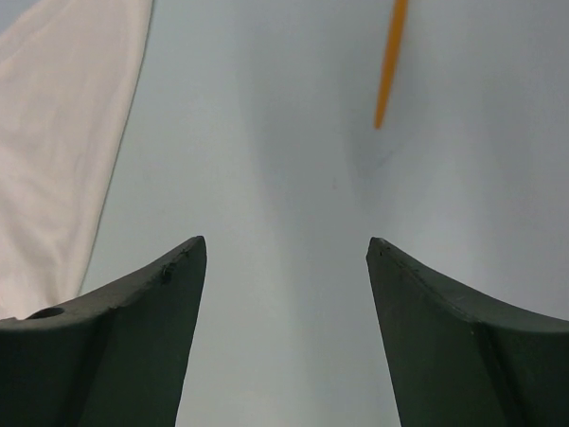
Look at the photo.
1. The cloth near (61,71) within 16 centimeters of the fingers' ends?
No
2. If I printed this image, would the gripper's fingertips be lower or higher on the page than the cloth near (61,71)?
Lower
